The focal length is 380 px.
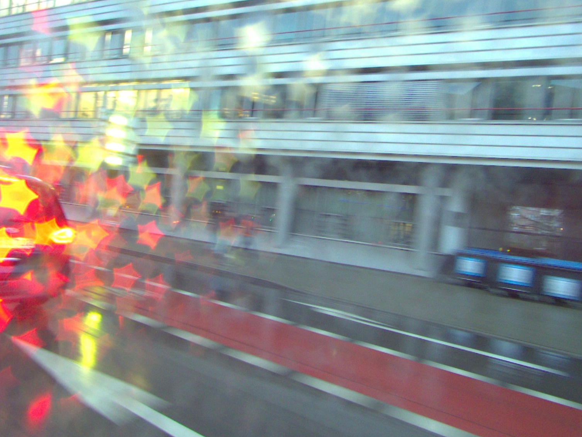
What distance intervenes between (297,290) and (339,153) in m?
7.47

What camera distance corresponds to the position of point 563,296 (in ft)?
39.6

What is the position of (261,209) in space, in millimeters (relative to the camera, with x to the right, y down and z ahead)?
(-1433, -386, 18125)

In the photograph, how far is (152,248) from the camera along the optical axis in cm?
1461

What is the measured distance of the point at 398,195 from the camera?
16.1 m

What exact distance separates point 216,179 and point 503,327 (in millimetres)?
14307

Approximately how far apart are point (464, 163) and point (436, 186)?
1251 mm

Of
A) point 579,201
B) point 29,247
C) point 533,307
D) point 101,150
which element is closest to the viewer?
point 29,247

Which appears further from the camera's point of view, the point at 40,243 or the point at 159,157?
the point at 159,157

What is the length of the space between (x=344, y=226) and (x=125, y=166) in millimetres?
9994

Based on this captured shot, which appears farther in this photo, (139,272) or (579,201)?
(579,201)

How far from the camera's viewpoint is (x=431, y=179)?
14665 millimetres

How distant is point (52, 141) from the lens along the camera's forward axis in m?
15.1

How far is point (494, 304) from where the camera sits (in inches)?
446

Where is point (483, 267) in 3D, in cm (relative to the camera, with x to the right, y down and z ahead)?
(684, 169, 1373)

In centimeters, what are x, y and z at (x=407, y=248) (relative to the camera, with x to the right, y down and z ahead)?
(473, 116, 1568)

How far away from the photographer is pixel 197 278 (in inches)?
745

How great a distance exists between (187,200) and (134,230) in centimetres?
322

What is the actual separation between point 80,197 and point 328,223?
10.7 m

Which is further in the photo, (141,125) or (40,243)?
(141,125)

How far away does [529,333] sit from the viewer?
818 cm

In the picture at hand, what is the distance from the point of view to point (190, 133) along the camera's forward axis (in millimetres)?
18213

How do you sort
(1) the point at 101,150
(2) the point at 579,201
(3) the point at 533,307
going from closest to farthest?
(3) the point at 533,307 < (1) the point at 101,150 < (2) the point at 579,201
